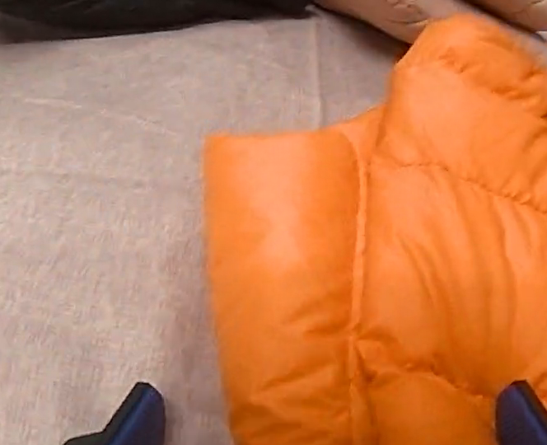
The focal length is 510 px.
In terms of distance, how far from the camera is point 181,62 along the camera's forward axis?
216mm

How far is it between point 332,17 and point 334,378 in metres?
0.248

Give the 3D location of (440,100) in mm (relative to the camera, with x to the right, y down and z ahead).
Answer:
(53, -40, 153)

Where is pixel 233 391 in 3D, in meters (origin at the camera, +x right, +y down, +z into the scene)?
(-0.010, 0.038, 0.111)

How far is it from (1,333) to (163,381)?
0.046 meters

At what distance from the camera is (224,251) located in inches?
4.92

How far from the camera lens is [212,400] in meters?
0.124

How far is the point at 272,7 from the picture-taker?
0.272 m

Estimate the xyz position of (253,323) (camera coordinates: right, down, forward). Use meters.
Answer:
(-0.005, 0.023, 0.114)

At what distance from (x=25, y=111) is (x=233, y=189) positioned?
0.342 ft

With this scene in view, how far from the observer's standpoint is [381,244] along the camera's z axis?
0.121 metres

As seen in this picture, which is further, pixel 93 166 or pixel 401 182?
pixel 93 166

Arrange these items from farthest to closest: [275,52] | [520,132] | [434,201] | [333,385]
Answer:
1. [275,52]
2. [520,132]
3. [434,201]
4. [333,385]

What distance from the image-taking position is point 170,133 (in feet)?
0.602

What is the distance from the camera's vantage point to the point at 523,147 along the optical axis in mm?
148

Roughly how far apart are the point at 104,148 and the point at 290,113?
83mm

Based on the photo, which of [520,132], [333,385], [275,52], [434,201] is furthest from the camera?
[275,52]

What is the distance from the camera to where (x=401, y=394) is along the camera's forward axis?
0.334 feet

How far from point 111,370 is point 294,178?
6.9 centimetres

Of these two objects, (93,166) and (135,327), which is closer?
(135,327)

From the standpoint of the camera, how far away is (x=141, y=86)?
0.650 feet

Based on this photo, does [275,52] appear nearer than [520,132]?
No

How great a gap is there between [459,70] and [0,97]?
178mm
